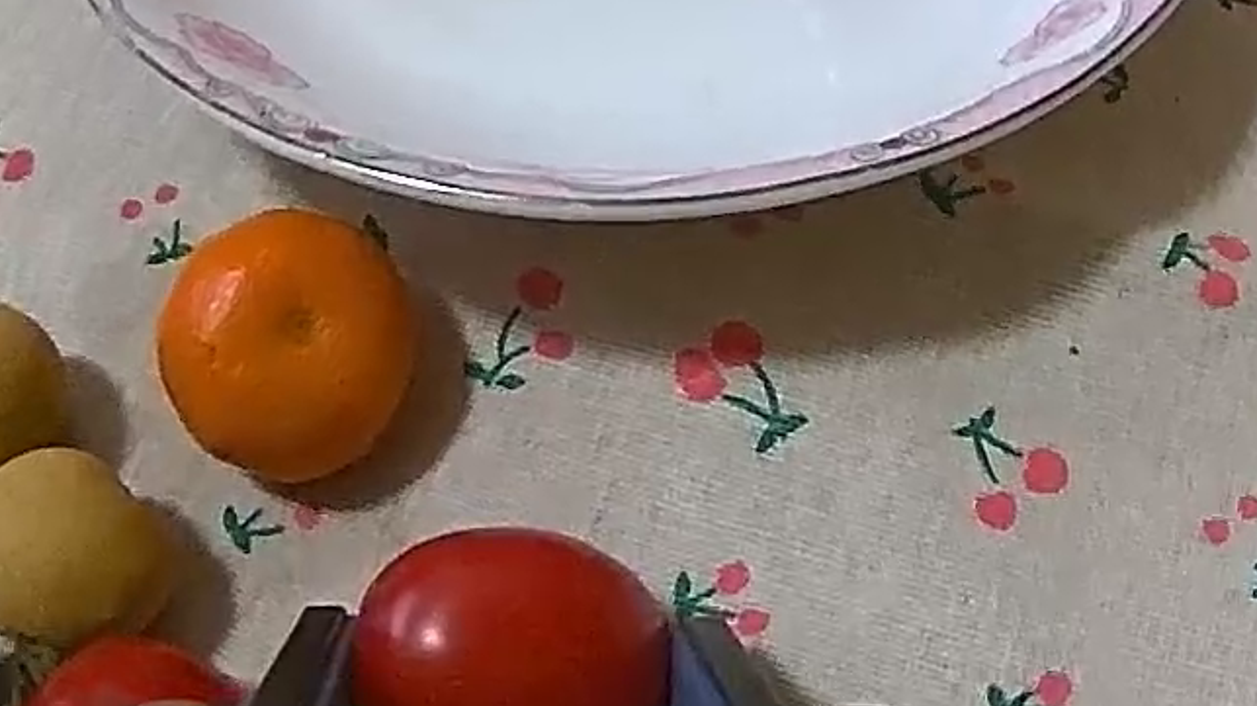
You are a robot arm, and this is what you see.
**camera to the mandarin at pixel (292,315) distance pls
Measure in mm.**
178 millimeters

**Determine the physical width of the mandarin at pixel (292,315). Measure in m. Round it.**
0.03 meters

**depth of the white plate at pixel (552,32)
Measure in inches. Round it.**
9 inches

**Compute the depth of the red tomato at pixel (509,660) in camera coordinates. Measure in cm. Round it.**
13 centimeters

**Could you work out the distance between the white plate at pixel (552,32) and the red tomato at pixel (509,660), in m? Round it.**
0.11 meters

